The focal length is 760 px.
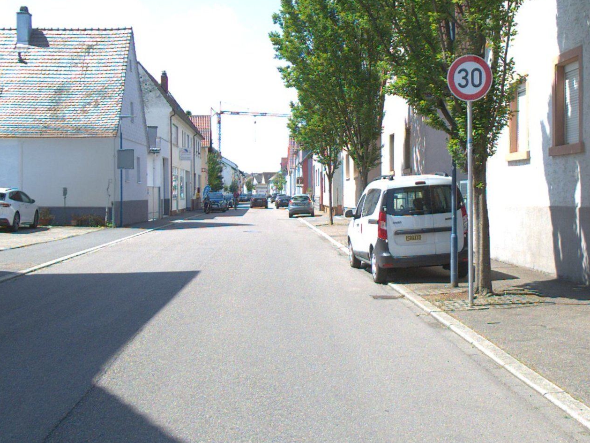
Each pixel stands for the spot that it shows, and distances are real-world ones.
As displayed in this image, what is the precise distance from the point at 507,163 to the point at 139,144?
91.4 feet

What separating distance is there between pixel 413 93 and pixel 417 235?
2638mm

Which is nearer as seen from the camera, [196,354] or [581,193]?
[196,354]

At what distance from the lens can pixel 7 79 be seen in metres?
36.4

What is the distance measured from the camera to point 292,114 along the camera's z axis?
118ft

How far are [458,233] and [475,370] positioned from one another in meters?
6.53

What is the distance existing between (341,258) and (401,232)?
5263mm

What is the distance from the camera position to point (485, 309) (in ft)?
32.0

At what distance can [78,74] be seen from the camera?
36475 millimetres

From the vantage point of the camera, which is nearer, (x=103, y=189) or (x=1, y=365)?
(x=1, y=365)

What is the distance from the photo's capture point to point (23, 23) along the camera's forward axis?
3769cm

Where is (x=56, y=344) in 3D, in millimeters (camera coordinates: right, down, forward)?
(-2467, 1212, 7940)

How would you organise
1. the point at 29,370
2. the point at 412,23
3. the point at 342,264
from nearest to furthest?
the point at 29,370 < the point at 412,23 < the point at 342,264

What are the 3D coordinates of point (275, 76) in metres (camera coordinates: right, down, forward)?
(-0.59, -4.18, 22.84)

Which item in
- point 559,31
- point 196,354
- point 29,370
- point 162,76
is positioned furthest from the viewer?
point 162,76

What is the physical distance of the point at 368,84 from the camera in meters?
21.8

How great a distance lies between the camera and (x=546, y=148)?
1338 cm

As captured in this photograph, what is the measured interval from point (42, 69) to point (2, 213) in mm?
10405

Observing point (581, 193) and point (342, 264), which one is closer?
point (581, 193)

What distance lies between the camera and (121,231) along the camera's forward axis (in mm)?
30625

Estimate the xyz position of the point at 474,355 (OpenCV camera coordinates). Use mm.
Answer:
(1721, 1224, 7259)

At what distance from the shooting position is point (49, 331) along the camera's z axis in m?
8.90

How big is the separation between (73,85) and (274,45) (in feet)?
50.8
